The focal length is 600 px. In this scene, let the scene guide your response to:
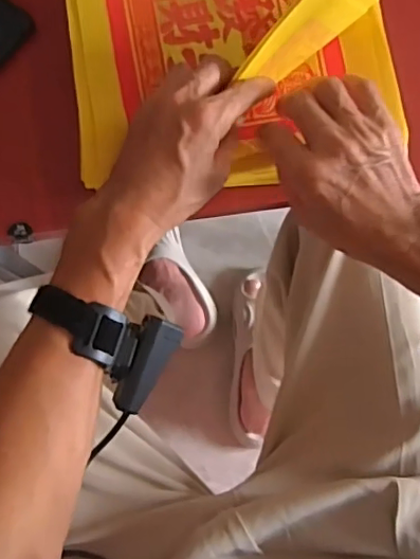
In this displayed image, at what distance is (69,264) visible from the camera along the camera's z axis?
0.407m

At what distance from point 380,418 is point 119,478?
24.0 cm

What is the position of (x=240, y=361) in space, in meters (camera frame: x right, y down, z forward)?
(0.050, 0.136, 1.025)

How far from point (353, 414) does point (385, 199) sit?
223 millimetres

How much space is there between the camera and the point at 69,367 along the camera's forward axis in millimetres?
375

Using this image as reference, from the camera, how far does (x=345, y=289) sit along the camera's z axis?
0.576m

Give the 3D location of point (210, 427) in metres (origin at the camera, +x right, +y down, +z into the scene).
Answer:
(-0.002, 0.248, 1.030)

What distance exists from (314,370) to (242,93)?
10.80 inches

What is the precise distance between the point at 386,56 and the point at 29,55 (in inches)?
12.96

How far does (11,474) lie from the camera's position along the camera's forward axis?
343mm

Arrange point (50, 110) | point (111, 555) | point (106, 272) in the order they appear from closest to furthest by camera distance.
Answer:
point (106, 272), point (111, 555), point (50, 110)

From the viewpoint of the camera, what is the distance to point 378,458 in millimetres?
536

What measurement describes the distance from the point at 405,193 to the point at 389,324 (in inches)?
6.70

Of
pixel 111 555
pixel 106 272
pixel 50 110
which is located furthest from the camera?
pixel 50 110

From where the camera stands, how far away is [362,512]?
507 mm

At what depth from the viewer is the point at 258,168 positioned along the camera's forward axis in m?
0.498

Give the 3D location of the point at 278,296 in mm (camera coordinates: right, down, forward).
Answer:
(74, 17, 660)

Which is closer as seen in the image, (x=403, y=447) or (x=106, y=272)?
(x=106, y=272)

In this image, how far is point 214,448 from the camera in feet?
3.384

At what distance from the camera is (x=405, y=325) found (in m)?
0.559

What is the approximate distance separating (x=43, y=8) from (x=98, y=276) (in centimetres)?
32.6

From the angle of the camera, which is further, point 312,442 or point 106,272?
point 312,442
